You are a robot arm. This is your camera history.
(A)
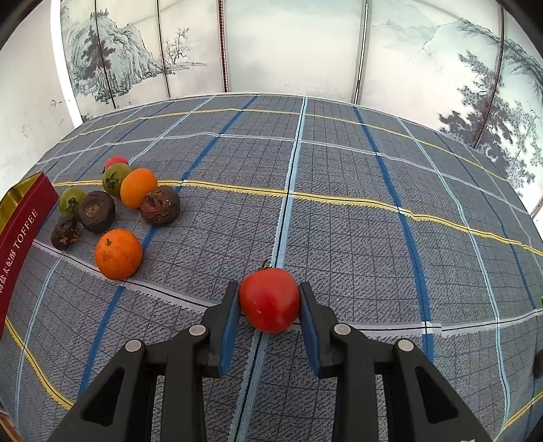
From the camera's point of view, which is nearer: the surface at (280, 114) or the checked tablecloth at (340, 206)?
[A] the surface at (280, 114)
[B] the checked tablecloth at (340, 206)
[B]
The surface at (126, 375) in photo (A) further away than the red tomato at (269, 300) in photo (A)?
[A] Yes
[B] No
[B]
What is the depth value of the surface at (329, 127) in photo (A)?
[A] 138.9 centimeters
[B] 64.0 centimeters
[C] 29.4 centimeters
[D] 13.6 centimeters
[C]
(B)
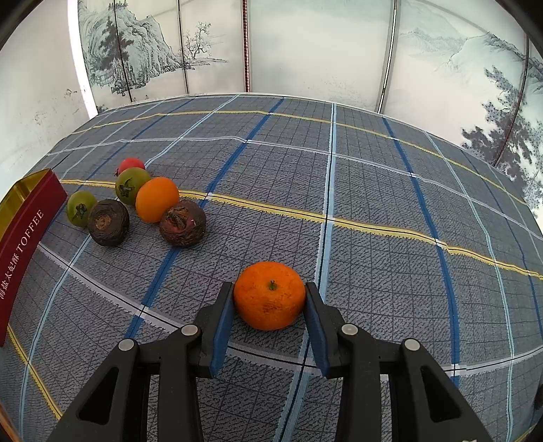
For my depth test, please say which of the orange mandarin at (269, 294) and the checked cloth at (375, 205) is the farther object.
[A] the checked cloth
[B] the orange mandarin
[A]
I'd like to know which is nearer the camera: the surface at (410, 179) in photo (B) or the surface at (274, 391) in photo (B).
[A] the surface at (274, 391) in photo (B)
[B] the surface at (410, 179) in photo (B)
[A]
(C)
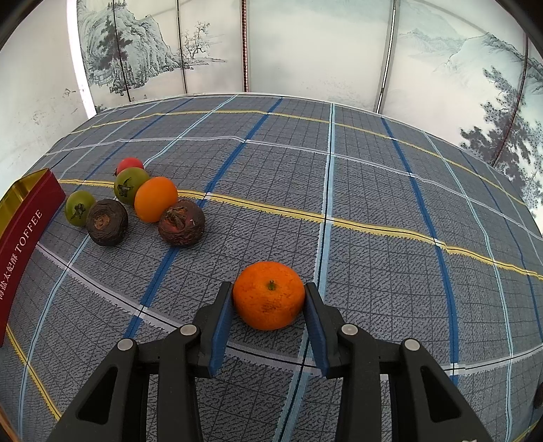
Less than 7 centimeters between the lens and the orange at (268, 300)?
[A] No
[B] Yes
[A]
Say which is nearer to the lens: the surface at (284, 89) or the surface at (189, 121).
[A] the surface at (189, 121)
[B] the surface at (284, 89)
[A]
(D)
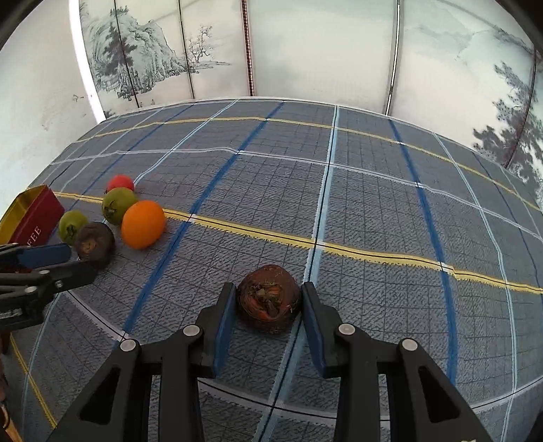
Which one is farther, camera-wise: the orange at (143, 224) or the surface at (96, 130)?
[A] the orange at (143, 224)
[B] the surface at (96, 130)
[B]
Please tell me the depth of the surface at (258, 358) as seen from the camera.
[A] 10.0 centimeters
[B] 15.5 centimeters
[A]
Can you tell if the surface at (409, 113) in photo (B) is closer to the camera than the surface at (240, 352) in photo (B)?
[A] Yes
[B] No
[B]
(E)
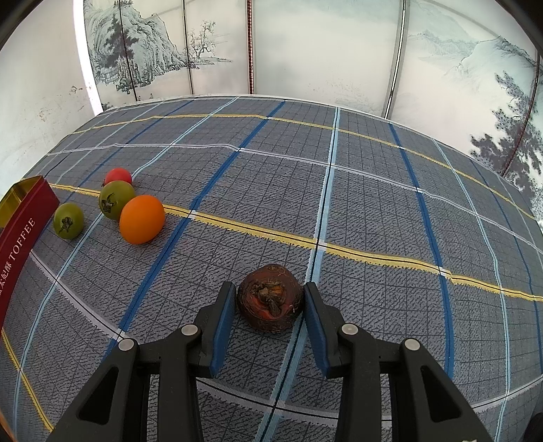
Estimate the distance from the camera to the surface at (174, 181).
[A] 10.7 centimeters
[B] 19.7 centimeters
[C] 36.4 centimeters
[B]
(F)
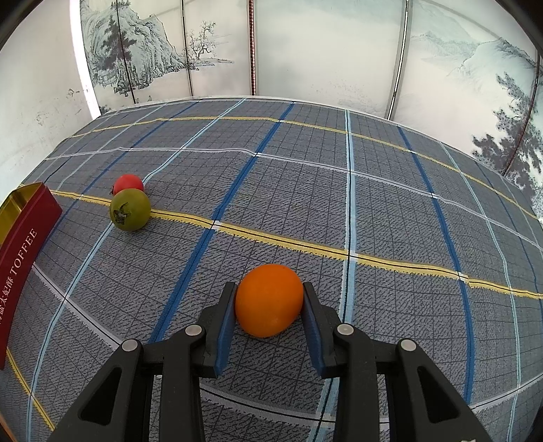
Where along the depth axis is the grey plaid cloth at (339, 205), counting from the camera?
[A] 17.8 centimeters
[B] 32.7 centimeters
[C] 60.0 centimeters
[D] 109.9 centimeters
[A]
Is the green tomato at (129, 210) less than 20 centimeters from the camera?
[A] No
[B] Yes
[B]
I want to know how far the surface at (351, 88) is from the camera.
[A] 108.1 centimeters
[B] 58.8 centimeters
[B]
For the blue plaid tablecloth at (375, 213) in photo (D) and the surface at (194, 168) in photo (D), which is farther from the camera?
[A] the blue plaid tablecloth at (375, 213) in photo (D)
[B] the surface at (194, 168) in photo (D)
[B]
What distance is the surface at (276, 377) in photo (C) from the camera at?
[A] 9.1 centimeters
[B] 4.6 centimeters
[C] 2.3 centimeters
[A]
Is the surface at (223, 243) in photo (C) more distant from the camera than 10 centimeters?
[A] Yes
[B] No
[A]
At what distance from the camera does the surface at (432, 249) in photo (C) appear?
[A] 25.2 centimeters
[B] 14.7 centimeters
[B]
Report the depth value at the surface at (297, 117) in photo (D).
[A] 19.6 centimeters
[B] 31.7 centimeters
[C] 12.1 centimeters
[B]
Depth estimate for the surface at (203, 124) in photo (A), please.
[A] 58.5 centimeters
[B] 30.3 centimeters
[B]
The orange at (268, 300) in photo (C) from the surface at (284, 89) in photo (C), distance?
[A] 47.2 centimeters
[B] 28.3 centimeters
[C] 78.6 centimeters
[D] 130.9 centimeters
[C]
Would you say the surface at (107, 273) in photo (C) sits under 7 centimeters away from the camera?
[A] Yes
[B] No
[B]
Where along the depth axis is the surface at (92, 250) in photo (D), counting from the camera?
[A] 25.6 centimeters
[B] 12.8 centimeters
[B]
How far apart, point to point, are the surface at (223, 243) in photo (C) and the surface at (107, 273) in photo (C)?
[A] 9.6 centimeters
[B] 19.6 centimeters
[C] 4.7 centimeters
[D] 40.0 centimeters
[A]
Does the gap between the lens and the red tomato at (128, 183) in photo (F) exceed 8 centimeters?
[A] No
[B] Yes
[B]
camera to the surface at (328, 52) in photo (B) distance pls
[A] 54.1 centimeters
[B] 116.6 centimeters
[A]
